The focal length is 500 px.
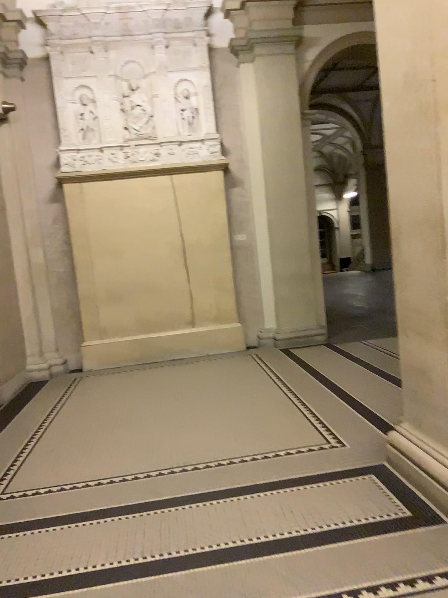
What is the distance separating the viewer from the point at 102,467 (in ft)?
11.4

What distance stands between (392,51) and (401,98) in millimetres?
260

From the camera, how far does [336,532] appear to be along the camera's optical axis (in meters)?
2.42

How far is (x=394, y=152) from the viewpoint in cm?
266

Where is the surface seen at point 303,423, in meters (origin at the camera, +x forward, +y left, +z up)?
(3.90, -0.63, -1.02)

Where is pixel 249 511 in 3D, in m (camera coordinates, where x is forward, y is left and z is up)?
(2.68, -0.14, -1.18)

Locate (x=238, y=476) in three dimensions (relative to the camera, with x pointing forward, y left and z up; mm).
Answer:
(3125, -95, -1157)

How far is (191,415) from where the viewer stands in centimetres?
432

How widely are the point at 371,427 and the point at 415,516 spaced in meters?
1.22

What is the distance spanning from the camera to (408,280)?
8.76 feet

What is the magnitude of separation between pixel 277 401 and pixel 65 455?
72.7 inches

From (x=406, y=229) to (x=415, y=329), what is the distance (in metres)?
0.54

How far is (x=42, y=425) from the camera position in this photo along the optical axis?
14.5 ft

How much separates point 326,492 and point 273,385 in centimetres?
217

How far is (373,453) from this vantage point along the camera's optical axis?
3258 mm

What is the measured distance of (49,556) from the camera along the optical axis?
97.0 inches

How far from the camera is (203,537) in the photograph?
97.9 inches

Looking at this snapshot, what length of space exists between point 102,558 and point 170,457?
113 centimetres
